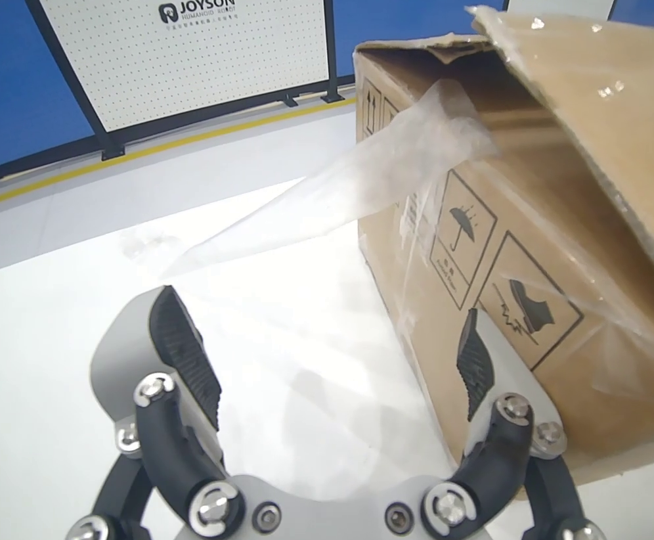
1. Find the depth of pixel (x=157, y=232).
About 35.5 cm.
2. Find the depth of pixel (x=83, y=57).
About 165.0 cm.
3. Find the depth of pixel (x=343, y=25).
About 209.0 cm.
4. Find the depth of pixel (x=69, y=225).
About 150.3 cm.
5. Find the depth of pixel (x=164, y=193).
About 163.7 cm.
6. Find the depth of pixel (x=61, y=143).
About 184.1 cm.
